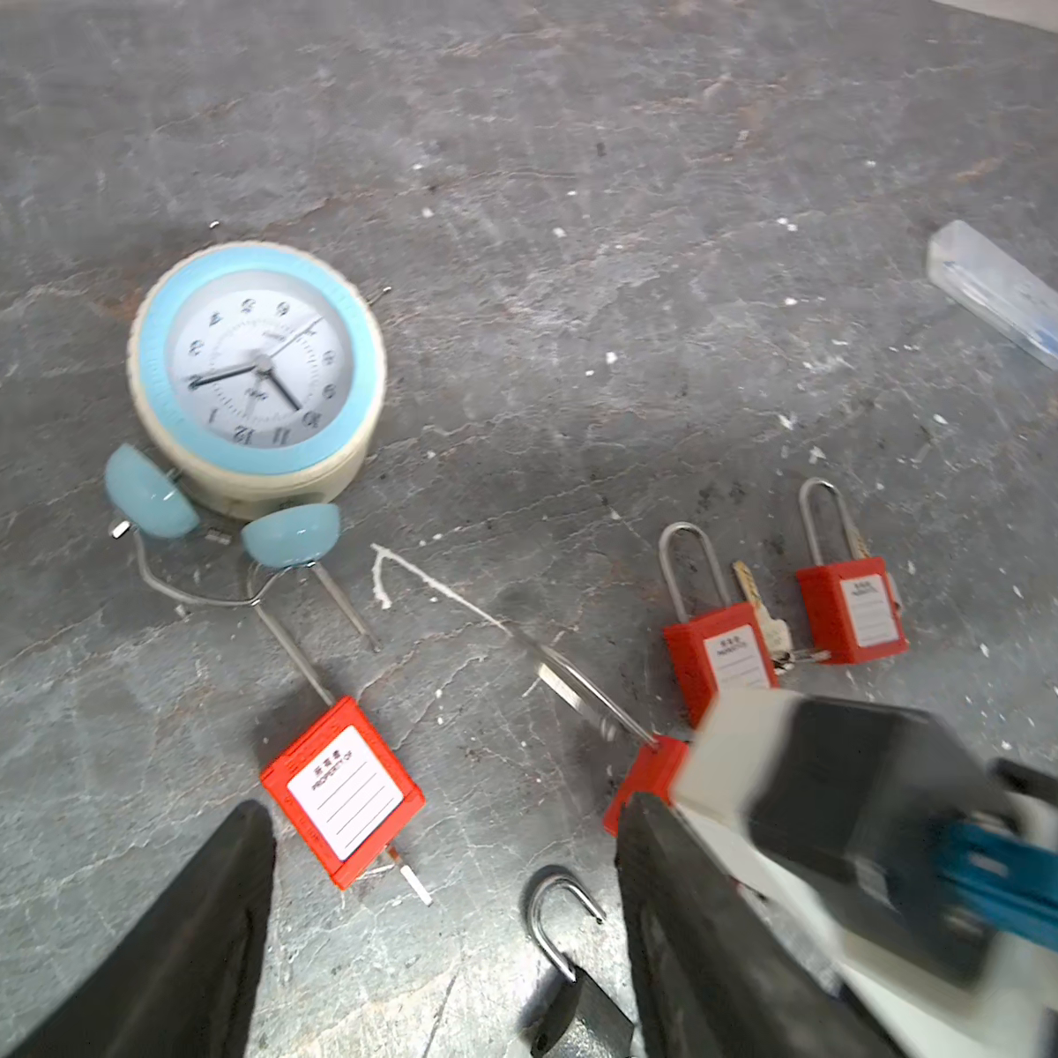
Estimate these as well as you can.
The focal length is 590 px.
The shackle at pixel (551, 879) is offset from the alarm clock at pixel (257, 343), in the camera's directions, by 105 mm to the right, 189 mm down and 34 mm forward.
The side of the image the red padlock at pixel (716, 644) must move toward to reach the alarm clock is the left.
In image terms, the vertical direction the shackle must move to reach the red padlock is up.
